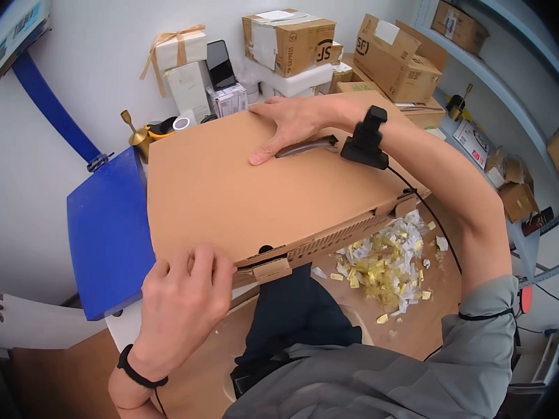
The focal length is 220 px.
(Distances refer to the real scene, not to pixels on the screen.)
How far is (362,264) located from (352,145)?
3.170 ft

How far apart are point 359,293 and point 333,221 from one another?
105.0cm

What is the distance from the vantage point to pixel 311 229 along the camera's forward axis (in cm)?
26.8

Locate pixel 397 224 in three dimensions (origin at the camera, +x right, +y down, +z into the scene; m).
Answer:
(0.720, 0.089, 1.165)

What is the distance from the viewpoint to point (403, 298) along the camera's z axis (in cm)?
101.8

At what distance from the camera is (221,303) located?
6.67 inches

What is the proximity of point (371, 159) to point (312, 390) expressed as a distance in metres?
0.365

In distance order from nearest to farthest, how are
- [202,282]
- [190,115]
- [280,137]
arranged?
[202,282] < [280,137] < [190,115]

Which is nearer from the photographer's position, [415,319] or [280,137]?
[280,137]

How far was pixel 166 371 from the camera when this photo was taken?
0.522ft

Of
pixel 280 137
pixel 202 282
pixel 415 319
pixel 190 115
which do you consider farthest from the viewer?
pixel 415 319

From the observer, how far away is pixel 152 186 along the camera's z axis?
0.290 m

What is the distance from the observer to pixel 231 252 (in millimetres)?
251

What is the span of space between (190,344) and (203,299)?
57mm

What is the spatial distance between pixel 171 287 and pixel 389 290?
1.245 m

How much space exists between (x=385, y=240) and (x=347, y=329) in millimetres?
710

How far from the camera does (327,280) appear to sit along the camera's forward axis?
1153mm

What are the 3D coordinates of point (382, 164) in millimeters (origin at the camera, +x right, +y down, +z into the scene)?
(146, -63, 275)

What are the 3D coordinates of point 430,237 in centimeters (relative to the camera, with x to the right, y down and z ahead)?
(105.3, 19.3, 122.4)

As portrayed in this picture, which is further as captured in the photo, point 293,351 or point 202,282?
point 293,351

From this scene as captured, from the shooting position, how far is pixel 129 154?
0.483 m

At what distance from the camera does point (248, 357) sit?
50.1 centimetres
